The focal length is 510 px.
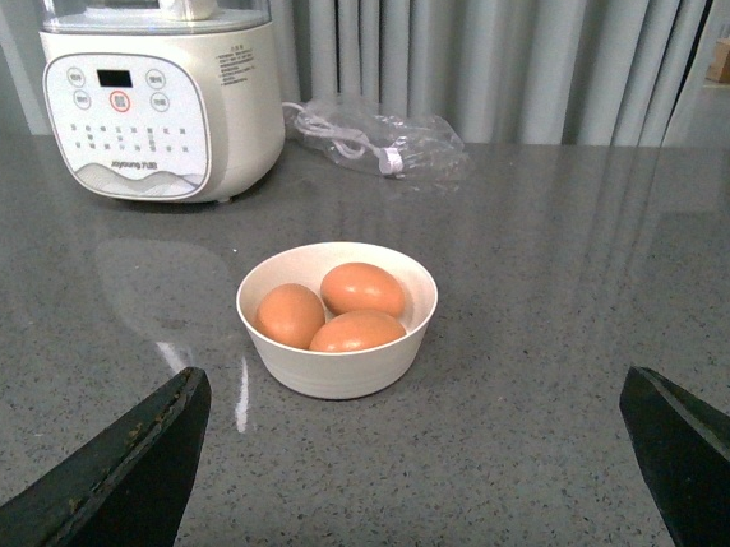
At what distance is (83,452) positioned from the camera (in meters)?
0.07

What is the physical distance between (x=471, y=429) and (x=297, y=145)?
1.671 ft

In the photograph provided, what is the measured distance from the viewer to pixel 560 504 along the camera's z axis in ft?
0.77

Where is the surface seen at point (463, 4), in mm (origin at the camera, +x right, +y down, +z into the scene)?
(124, -339, 631)

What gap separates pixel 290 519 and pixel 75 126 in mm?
402

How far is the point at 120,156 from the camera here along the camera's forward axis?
0.46m

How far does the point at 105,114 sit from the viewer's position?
1.455 feet

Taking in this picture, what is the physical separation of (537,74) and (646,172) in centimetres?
19.0

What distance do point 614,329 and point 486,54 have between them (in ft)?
1.44

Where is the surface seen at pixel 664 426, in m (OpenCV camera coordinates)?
(0.051, 0.026, 0.087)

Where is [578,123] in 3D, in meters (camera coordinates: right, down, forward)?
(0.302, -0.213, 0.713)

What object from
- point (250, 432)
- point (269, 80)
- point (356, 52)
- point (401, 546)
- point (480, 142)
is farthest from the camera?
point (480, 142)

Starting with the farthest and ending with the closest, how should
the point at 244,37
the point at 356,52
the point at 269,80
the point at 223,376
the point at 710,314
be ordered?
the point at 356,52 → the point at 269,80 → the point at 244,37 → the point at 710,314 → the point at 223,376

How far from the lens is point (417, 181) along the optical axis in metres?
0.58

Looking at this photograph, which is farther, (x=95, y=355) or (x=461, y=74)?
(x=461, y=74)

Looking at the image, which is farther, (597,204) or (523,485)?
(597,204)

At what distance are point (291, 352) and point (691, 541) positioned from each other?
0.657 feet

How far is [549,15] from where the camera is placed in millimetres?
625

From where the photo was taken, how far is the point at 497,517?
23.0cm

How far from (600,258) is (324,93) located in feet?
1.39

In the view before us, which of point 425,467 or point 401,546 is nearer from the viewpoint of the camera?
point 401,546

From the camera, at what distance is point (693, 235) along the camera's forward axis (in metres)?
0.47

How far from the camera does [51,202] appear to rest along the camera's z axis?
538 millimetres
